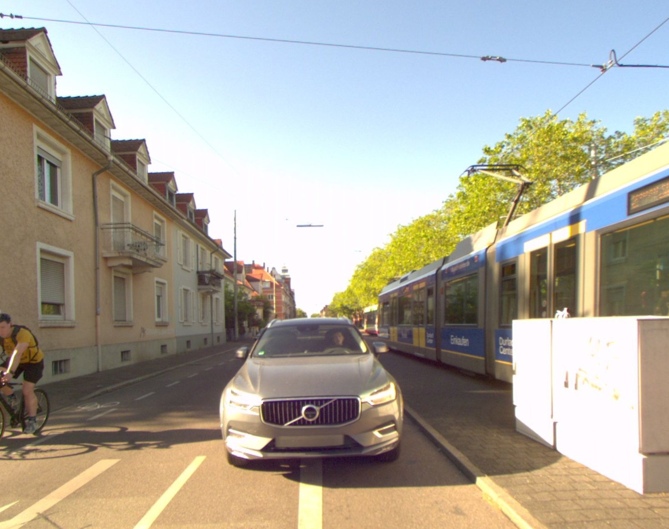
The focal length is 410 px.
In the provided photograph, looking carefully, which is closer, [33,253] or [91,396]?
[91,396]

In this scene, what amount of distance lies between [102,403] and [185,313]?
15183mm

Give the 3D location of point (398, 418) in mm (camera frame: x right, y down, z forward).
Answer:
(616, 1539, 3997)

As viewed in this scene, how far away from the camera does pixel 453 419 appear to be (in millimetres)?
6368

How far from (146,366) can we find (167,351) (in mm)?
3904

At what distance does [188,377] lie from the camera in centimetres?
1345

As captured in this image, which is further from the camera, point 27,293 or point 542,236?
point 27,293

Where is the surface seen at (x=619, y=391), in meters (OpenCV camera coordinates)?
(2.32, 1.06, 3.45)

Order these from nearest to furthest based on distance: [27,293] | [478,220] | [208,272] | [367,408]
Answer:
[367,408] < [27,293] < [208,272] < [478,220]

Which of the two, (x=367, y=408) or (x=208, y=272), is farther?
(x=208, y=272)

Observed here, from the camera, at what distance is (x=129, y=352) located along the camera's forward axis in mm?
15616

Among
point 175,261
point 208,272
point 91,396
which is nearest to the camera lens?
point 91,396

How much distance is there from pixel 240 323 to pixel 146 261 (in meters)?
24.4

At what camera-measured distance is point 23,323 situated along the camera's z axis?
9.84 meters

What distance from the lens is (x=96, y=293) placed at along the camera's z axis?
43.9 ft

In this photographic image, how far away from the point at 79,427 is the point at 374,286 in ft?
218

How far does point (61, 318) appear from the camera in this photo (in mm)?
11847

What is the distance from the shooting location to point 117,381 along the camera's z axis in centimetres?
1171

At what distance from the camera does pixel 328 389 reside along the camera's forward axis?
4026mm

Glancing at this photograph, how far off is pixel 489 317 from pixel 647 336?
5080 mm

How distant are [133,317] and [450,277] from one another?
12.5 metres

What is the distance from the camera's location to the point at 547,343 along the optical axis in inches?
179

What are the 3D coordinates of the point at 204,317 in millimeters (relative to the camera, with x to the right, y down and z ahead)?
(-9199, 3744, 28189)
